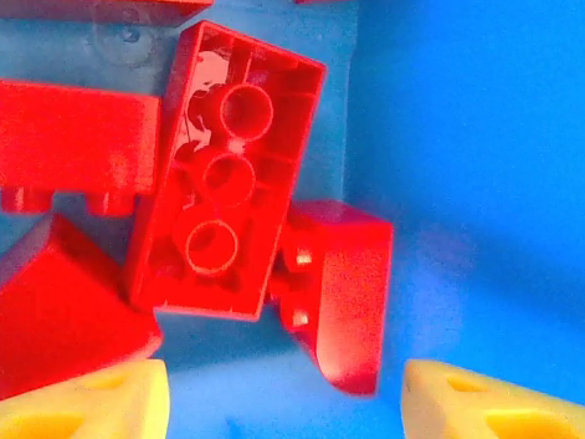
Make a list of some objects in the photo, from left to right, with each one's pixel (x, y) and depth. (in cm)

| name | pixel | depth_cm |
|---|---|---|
| red toy brick | [240, 110] | 11.2 |
| red toy brick | [329, 284] | 11.7 |

